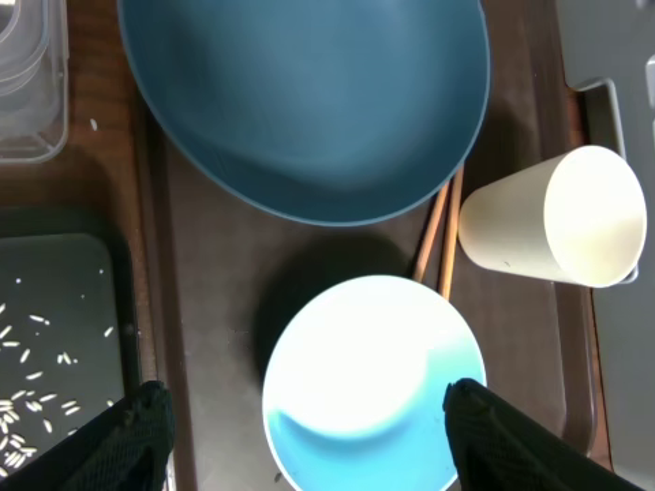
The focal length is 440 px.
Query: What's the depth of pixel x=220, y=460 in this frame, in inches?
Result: 9.4 in
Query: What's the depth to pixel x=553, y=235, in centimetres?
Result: 22.8 cm
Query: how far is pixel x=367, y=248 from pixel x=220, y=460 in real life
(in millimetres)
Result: 148 mm
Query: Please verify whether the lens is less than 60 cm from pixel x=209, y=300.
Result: Yep
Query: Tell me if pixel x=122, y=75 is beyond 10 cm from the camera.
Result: Yep
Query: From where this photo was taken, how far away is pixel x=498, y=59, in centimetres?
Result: 33.3 cm
